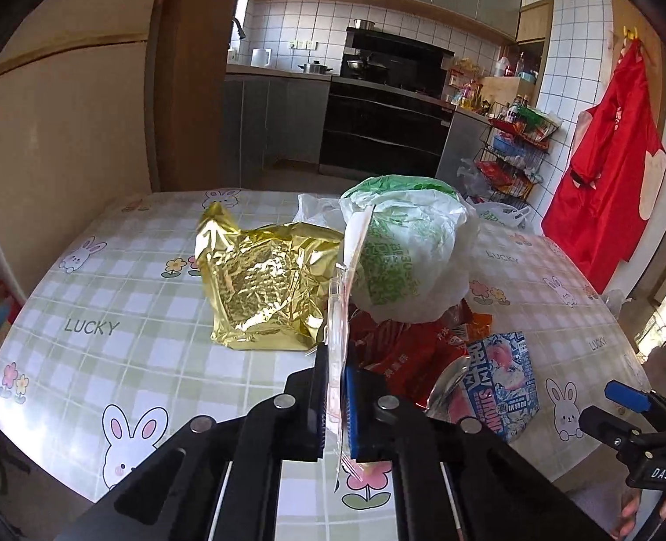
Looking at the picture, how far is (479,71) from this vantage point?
5.348ft

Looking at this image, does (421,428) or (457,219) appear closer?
(421,428)

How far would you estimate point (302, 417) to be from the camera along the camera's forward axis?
2.77 inches

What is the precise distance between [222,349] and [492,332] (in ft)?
1.083

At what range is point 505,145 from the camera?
46.64 inches

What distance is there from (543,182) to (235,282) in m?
1.676

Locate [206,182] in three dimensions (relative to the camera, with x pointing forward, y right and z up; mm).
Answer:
(835, -441, 312)

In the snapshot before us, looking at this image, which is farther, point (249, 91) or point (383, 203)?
point (249, 91)

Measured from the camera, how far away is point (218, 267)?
0.202m

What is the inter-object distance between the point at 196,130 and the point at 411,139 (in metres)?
1.588

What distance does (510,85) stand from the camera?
48.85 inches

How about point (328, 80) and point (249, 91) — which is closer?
point (249, 91)

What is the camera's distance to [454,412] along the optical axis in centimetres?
19.7

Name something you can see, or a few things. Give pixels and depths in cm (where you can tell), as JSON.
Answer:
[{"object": "white bag", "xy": [406, 251], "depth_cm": 17.0}, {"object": "hook card", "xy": [343, 339]}]

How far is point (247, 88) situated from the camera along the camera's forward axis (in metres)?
1.067

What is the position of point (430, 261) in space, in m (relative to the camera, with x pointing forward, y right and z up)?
(0.169, 0.064, 0.006)

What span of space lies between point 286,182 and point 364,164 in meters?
0.632

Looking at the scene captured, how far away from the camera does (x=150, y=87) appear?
46.2 centimetres
